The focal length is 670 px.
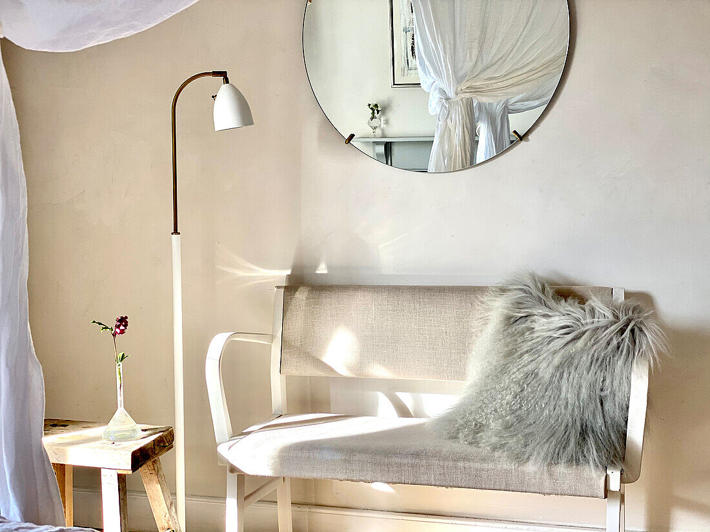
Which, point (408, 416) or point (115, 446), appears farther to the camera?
point (408, 416)

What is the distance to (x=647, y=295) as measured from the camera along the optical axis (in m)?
2.11

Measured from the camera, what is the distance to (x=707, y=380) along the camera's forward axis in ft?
6.84

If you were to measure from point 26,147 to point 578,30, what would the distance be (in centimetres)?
201

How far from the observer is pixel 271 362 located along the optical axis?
7.34ft

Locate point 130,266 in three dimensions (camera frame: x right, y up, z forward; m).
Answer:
(-0.83, 0.00, 2.47)

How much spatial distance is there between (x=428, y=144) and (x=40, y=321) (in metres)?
1.61

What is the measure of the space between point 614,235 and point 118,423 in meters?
1.64

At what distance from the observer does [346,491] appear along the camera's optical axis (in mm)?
2352

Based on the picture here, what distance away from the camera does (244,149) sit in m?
2.36

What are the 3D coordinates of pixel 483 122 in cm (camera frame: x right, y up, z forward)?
(42, 46, 217)

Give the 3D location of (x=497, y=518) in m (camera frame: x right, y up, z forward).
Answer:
(0.48, -0.84, 2.23)

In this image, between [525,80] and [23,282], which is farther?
[525,80]

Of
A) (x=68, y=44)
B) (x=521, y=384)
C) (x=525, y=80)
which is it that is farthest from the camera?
(x=525, y=80)

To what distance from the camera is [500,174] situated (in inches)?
86.2

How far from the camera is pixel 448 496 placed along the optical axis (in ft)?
7.42

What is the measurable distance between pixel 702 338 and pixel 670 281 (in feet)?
0.66

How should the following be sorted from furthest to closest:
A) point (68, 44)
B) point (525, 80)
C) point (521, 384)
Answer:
point (525, 80) → point (521, 384) → point (68, 44)

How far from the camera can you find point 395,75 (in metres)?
2.22

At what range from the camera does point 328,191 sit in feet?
7.59

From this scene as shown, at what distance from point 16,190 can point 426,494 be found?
5.20ft

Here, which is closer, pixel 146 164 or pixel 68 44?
pixel 68 44

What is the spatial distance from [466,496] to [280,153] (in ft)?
4.38
